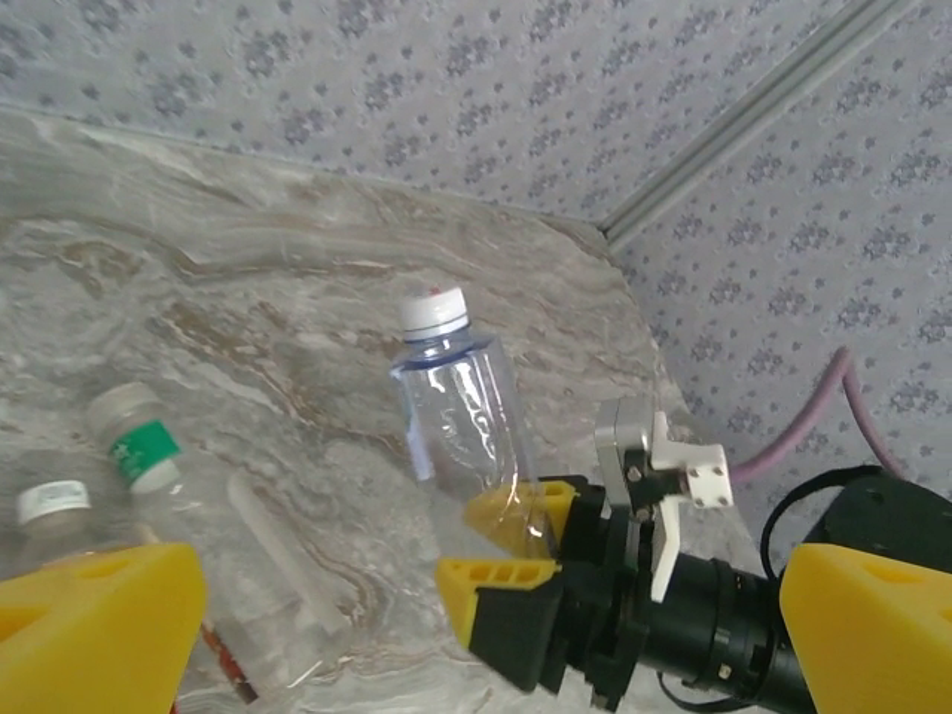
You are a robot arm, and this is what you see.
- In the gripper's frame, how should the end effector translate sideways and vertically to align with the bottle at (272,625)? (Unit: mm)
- left 138 mm; down 243 mm
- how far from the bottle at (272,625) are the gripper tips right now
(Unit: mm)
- 339 mm
